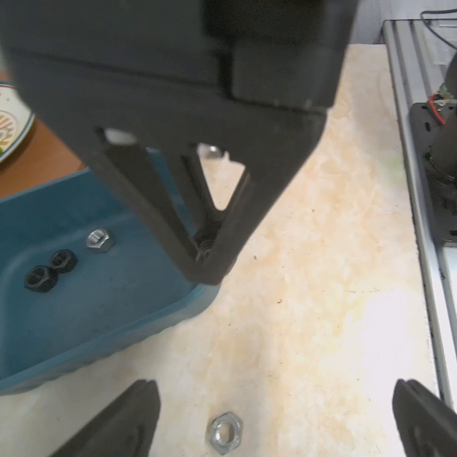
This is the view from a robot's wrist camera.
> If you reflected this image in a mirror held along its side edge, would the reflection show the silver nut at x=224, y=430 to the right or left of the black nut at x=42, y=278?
Left.
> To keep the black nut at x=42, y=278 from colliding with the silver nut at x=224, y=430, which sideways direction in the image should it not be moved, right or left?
Right.
